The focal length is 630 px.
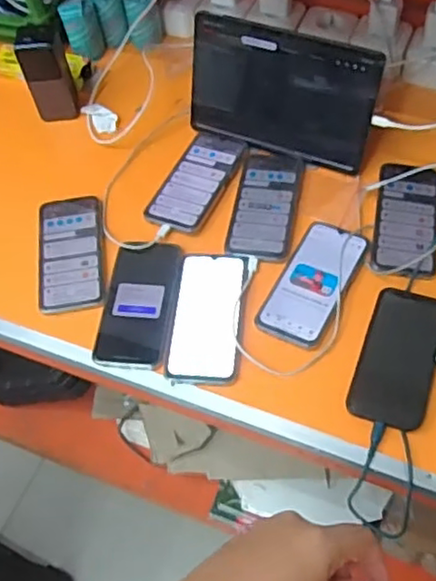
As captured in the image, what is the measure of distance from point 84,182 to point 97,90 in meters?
0.139

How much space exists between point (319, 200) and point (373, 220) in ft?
0.255

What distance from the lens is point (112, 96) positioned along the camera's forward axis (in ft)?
3.151

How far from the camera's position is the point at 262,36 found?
787 millimetres

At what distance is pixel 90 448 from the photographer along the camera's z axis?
1328 millimetres

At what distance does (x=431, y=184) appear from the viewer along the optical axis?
0.811 metres

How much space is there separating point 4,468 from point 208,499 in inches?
30.01

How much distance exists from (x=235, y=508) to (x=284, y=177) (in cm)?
65.3

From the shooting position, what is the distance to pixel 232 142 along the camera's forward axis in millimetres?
880

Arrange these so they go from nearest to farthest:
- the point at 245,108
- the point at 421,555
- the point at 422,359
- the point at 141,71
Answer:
the point at 422,359, the point at 245,108, the point at 141,71, the point at 421,555

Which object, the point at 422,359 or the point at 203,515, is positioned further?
the point at 203,515

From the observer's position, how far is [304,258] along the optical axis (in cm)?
76.8

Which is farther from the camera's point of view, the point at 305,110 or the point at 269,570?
the point at 305,110

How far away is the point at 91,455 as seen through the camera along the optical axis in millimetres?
1330

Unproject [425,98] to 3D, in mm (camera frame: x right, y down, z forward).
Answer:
(304, -281, 919)

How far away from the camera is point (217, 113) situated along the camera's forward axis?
2.884 ft

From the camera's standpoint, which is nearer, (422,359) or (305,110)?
(422,359)

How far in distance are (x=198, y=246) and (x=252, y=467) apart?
0.556 m

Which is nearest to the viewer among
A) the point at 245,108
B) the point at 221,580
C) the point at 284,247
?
the point at 221,580

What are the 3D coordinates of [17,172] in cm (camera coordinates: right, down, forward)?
(-29.8, -17.6, 96.4)

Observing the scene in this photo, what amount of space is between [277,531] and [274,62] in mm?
618

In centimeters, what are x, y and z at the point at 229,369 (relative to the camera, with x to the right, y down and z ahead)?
(1.3, 8.8, 70.3)

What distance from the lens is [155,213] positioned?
820mm
